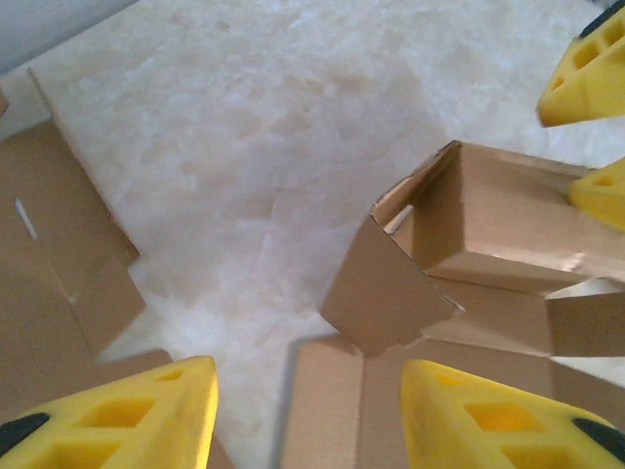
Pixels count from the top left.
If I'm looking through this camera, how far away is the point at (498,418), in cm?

7.2 cm, roughly.

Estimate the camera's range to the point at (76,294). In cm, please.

Its depth is about 26.2 cm.

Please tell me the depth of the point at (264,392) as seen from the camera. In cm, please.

It's 25.2 cm away.

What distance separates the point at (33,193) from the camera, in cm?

Estimated at 28.8 cm.

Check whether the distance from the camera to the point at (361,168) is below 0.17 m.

No

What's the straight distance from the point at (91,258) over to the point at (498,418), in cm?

Straight line: 27.8 cm.

